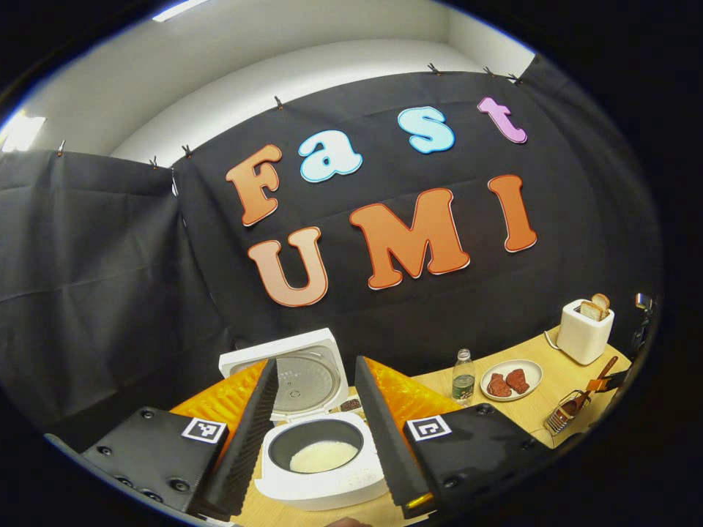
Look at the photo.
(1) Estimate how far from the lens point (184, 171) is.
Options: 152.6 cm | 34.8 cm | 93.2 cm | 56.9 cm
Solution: 93.2 cm
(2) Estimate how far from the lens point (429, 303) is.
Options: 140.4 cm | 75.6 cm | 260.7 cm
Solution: 75.6 cm
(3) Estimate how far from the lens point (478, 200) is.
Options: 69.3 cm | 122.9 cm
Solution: 69.3 cm
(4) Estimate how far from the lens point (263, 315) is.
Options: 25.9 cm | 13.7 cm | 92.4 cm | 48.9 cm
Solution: 92.4 cm
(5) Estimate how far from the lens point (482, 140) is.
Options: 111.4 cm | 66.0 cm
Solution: 66.0 cm
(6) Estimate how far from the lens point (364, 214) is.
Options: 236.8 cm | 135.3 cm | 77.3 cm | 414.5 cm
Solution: 77.3 cm
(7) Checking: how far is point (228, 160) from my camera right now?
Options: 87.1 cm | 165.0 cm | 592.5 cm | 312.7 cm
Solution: 87.1 cm
